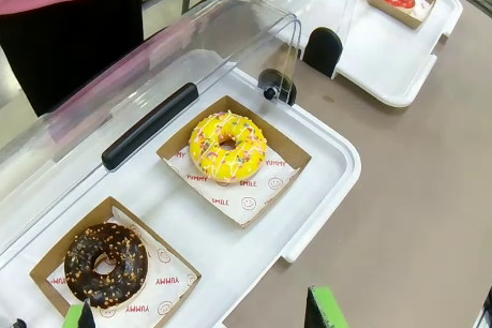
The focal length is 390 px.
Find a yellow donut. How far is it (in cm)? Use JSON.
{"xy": [236, 164], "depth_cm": 45.0}
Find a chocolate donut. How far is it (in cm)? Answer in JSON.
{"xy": [109, 289], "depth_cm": 38.4}
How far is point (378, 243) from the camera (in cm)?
43.7
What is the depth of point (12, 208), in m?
0.270
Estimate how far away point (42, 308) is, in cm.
40.1
